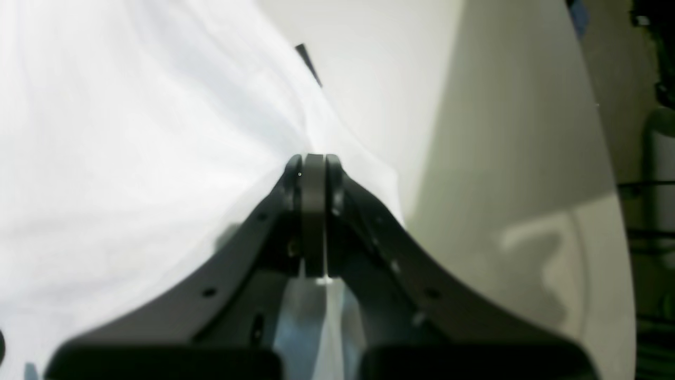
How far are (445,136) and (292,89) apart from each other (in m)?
0.07

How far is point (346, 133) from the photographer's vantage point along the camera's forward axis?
116 millimetres

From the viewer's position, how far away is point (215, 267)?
0.07 meters

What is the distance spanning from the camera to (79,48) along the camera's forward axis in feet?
0.29

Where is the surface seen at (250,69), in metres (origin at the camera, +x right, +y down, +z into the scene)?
(-0.032, -0.044, 0.105)

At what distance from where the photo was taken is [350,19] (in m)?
0.12

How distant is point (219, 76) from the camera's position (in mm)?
103

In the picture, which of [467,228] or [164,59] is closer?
[164,59]

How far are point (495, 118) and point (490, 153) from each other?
0.02m

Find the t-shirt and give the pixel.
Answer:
[132, 132]

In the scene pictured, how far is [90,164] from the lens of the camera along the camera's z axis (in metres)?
0.09

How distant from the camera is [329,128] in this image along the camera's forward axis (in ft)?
0.38

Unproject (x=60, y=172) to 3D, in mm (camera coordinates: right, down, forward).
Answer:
(-83, -5, 86)

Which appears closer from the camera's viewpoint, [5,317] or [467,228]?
[5,317]

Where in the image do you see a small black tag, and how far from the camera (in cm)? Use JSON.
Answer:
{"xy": [308, 63], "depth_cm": 11.2}

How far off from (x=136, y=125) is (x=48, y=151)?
0.079ft

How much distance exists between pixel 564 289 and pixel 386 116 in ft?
0.46

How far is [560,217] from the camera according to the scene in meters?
0.16

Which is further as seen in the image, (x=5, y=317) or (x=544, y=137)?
(x=544, y=137)
